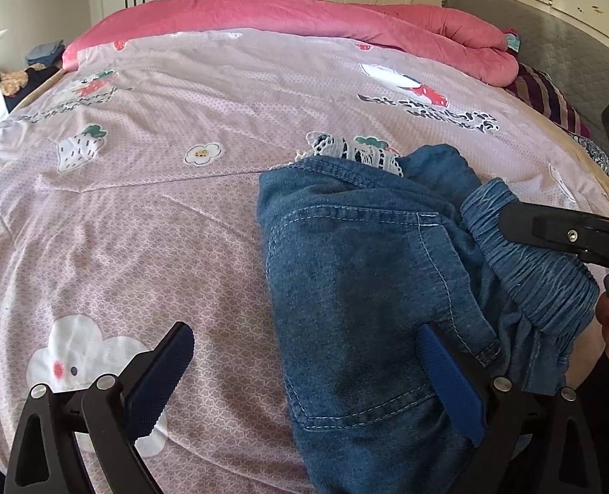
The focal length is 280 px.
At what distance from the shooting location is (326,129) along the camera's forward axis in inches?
10.18

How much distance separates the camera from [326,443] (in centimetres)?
8.6

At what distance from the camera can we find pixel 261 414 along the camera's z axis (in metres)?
0.106

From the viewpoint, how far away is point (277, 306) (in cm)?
11.6

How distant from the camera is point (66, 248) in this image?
0.137 m

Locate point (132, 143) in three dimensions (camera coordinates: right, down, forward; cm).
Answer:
(-16.6, -10.1, 21.6)

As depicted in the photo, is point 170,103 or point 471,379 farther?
point 170,103

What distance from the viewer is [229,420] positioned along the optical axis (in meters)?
0.102

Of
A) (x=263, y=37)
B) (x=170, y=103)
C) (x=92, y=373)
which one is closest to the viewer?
(x=92, y=373)

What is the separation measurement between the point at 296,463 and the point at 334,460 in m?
0.027

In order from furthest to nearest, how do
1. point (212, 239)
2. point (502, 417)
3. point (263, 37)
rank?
point (263, 37), point (212, 239), point (502, 417)

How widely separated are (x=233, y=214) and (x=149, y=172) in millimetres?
92

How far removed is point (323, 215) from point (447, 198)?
9.9 centimetres

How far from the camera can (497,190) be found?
0.117m

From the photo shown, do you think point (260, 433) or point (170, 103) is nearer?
point (260, 433)

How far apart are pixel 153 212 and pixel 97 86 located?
1.310 feet

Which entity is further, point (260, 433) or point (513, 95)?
point (513, 95)

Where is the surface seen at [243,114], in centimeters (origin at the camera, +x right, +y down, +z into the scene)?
(-6.3, -13.8, 25.8)

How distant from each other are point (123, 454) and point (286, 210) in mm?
118

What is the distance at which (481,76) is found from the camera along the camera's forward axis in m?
0.681

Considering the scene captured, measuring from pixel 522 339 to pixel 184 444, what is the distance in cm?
17.2

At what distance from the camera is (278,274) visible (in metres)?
0.119

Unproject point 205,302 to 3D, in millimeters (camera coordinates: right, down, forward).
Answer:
(-51, 28, 133)
